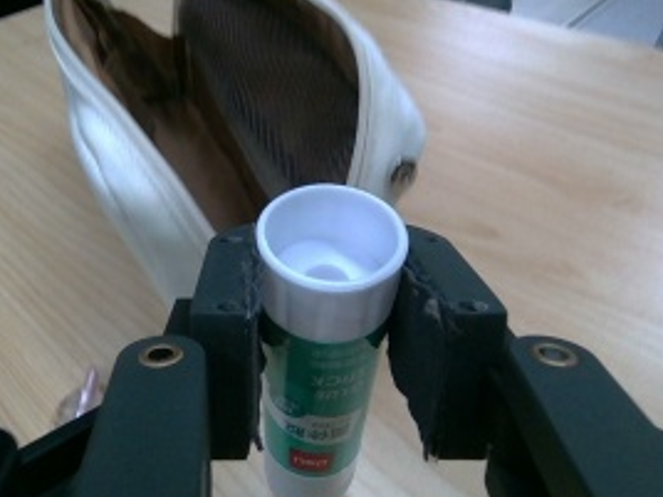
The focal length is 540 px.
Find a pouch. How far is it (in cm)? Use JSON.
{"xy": [251, 107], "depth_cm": 23.1}
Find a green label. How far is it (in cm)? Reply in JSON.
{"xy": [320, 372], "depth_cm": 9.3}
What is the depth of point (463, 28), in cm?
41.5
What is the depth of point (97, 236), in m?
0.262
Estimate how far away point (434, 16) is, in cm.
43.4
